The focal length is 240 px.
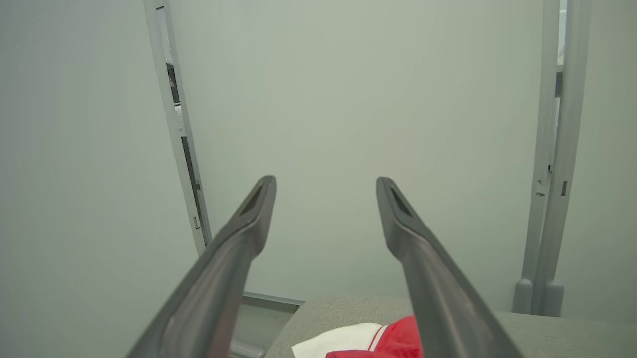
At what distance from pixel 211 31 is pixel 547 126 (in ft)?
2.93

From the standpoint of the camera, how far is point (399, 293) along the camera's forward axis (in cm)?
71.3

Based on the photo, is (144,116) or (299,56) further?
(299,56)

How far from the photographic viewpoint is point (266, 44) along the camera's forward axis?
2.189 feet

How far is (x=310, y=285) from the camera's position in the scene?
0.81m

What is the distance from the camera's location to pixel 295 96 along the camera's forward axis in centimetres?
67.9

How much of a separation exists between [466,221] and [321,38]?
1.959ft

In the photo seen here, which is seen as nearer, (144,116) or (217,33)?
(144,116)

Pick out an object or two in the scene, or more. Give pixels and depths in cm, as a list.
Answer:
- pale wall (323, 100): 65.9 cm

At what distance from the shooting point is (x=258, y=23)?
25.94 inches

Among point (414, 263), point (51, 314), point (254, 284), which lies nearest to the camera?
point (414, 263)

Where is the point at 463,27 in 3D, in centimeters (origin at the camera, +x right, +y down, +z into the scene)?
(32.3, -31.9, 52.8)

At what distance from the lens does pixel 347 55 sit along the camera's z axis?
615 millimetres

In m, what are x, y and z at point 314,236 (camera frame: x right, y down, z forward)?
(-0.011, 0.205, 0.761)

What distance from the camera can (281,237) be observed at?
0.80m

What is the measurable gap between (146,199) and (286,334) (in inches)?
15.71

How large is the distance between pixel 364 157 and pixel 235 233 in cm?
60.5

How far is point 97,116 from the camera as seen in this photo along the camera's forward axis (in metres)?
0.55
